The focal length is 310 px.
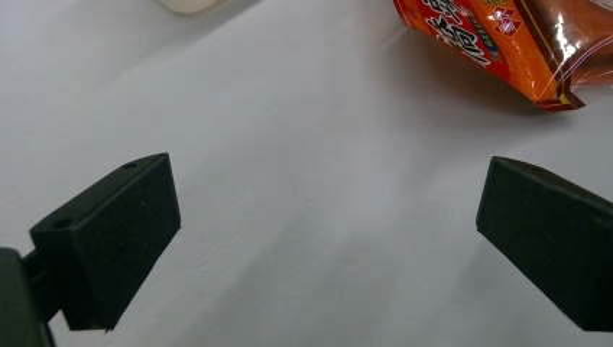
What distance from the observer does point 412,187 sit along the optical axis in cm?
14.0

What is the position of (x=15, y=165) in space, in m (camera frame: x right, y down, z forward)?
(-0.163, -0.004, 0.174)

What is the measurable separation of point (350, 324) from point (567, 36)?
0.518 ft

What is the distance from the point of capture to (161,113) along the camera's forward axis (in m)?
0.183

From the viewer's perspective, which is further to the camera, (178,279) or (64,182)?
(64,182)

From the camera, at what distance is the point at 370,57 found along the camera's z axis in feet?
0.614

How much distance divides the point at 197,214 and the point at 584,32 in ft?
0.639

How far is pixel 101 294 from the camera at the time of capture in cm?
6.1

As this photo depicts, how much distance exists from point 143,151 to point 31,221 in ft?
0.204

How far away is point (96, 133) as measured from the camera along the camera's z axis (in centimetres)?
18.0

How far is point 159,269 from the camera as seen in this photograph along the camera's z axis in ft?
0.436

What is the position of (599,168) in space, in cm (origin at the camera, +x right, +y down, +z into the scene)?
(12.8, -0.2, 13.5)

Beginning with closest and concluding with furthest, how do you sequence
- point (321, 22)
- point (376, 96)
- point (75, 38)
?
1. point (376, 96)
2. point (321, 22)
3. point (75, 38)

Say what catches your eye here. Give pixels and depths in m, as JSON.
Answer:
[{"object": "red-orange packet", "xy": [499, 44], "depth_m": 0.145}]

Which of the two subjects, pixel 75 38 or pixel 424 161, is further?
pixel 75 38

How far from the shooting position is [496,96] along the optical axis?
0.162 meters

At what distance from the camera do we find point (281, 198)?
0.144m

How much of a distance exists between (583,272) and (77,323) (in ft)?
0.336
